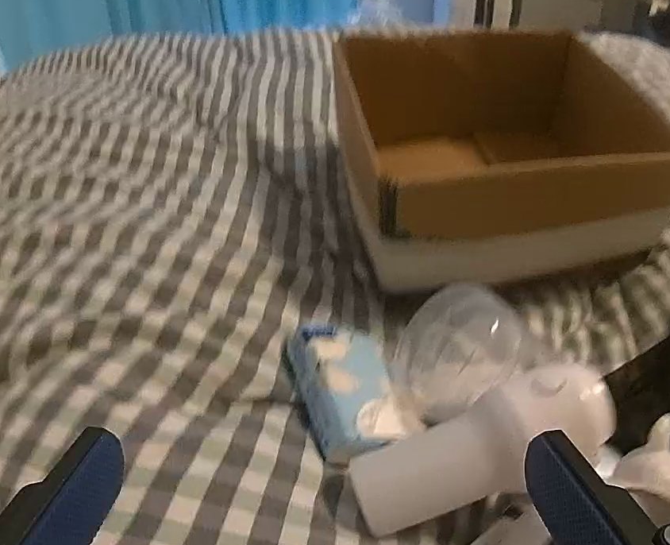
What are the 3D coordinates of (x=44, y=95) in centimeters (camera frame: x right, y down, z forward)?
(-28.7, -18.0, 40.3)

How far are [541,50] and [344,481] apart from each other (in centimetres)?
38.1

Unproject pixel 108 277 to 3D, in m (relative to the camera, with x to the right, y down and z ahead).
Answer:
(-0.114, 0.002, 0.228)

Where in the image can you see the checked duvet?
[102, 259]

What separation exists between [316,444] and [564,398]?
100mm

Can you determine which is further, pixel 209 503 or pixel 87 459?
pixel 209 503

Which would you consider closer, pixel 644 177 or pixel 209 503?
pixel 209 503

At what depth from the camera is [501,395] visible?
0.541 feet

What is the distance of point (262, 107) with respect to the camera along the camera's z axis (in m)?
0.449

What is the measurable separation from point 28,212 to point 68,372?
0.492 ft

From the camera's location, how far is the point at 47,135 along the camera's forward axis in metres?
0.351

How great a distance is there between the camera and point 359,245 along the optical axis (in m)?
0.347

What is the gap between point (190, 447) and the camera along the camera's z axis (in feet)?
0.541

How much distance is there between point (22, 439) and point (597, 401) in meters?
0.210

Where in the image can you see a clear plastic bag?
(452, 346)

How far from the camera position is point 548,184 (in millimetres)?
242

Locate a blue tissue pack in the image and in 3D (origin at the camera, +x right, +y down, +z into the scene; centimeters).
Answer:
(343,393), at (0.4, 5.0, 20.0)

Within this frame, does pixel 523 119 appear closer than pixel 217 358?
No

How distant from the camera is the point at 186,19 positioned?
1.977m

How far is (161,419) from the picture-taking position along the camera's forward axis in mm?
173
